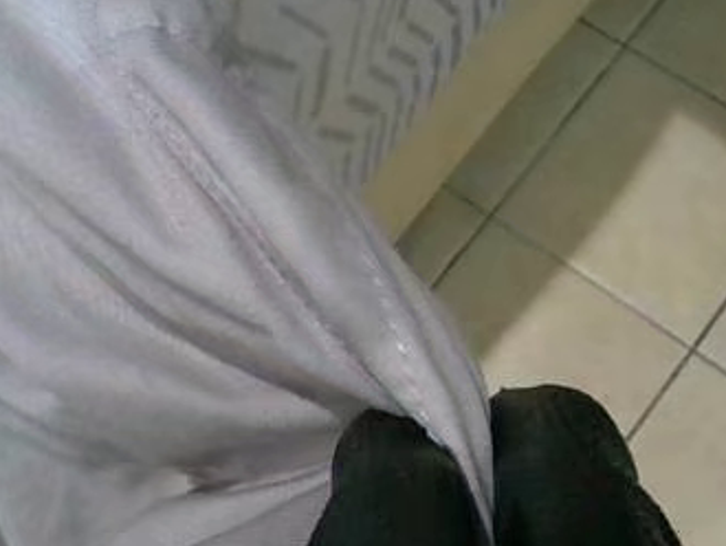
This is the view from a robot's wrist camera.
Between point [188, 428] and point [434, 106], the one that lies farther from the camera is point [434, 106].
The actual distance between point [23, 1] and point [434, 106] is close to 13.6 inches.
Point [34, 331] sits 4.4 inches from the camera.
